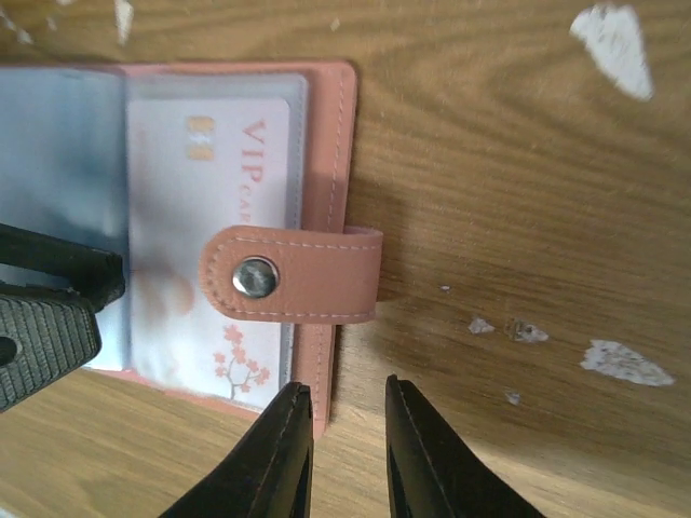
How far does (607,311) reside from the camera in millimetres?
97

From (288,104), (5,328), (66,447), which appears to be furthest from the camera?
(66,447)

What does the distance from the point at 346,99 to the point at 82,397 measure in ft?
0.491

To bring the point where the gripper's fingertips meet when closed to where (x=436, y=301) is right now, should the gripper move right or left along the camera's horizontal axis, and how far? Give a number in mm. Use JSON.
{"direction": "right", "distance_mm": 23}

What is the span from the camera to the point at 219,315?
122 mm

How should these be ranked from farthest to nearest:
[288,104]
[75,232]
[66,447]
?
[66,447] → [75,232] → [288,104]

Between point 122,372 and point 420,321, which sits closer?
point 420,321

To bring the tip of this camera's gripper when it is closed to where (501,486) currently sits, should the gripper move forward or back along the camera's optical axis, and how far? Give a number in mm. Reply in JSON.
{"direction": "back", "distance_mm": 41}

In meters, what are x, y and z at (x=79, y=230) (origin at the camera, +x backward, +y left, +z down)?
(-0.138, 0.088, -0.010)

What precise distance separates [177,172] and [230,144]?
1.9 cm

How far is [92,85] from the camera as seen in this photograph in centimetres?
12.6

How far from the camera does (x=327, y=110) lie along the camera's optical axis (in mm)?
110

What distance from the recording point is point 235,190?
0.115m

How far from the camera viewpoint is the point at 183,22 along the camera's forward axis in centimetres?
12.3

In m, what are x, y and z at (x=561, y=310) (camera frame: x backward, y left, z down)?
(-0.100, -0.051, 0.012)

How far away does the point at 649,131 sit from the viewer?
0.089 m

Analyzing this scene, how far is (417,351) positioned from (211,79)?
0.094 metres

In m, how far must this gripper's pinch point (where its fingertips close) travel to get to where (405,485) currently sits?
0.020

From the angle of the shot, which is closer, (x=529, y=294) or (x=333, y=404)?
(x=529, y=294)

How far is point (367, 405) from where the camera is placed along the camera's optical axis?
0.398ft

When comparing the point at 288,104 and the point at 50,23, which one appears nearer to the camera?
the point at 288,104

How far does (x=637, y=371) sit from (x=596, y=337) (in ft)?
0.038

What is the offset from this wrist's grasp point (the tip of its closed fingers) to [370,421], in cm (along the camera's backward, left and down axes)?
(-2.6, -0.6, 1.4)

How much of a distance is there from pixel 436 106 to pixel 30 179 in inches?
5.21

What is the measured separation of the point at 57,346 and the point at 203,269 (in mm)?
37

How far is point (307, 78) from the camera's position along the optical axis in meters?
0.111

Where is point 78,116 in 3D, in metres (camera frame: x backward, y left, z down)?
(-0.130, 0.083, -0.045)
